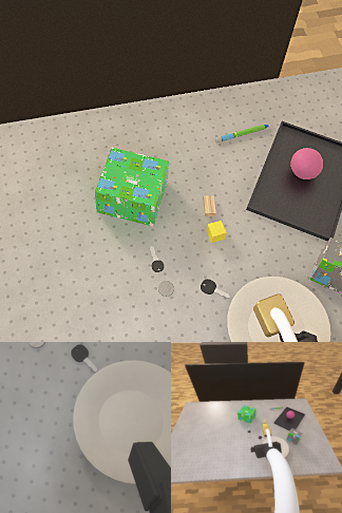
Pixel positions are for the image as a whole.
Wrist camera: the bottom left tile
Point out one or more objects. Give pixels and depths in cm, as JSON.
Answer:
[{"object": "plate", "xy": [133, 416], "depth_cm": 20.6}, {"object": "key", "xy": [82, 356], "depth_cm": 21.4}]

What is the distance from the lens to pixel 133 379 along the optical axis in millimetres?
206

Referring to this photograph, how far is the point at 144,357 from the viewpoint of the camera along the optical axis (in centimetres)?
22.1

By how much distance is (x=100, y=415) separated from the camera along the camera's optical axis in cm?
20.4

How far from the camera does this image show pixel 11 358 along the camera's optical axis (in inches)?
8.31

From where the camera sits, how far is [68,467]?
0.198m

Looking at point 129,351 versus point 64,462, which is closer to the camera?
point 64,462

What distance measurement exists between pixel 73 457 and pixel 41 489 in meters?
0.059

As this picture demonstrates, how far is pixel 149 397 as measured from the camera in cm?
21.1

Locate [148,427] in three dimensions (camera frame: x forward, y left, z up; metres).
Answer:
(0.206, -0.085, -0.001)

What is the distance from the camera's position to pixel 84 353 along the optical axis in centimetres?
21.4

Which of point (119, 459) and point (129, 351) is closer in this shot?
point (119, 459)

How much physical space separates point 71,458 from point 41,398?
0.302 feet

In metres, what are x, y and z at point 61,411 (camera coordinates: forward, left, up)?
(0.206, 0.033, 0.022)

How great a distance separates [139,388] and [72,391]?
0.306 ft

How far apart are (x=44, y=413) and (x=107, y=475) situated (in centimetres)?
11.6

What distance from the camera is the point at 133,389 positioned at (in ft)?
0.690
